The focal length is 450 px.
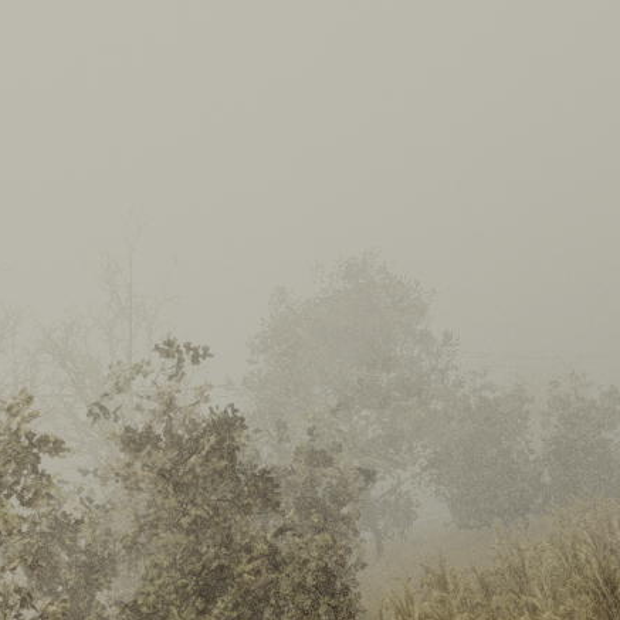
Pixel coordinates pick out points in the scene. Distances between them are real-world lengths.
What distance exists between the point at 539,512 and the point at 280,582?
20314 millimetres

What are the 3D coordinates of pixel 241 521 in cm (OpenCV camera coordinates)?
(-127, 394, 790)

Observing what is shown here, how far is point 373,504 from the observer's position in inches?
811

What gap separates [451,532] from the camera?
24258mm

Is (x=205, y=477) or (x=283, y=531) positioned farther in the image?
(x=283, y=531)

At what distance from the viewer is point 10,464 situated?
16.1 feet

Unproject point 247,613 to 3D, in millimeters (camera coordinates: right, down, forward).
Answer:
(-1128, 5504, 7521)

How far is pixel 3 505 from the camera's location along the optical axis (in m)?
4.78

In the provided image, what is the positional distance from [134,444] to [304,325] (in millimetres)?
13979

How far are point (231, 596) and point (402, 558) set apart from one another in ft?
46.1

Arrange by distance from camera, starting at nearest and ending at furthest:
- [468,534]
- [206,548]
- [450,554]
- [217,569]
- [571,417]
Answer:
[206,548]
[217,569]
[450,554]
[571,417]
[468,534]

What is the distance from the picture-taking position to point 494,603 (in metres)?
5.90

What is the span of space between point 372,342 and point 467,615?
48.6ft

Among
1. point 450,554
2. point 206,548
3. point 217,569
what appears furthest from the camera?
point 450,554

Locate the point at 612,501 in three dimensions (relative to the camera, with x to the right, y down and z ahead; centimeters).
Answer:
(926, 604, 1435)

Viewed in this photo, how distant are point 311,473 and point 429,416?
12.5 meters

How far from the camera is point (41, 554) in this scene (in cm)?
688

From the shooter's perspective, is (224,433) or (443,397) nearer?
(224,433)

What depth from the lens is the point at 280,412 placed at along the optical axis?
19.3m

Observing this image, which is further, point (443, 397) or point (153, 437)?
point (443, 397)

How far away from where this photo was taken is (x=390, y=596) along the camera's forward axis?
12.4 meters

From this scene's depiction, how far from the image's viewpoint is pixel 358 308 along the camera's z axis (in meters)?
21.8
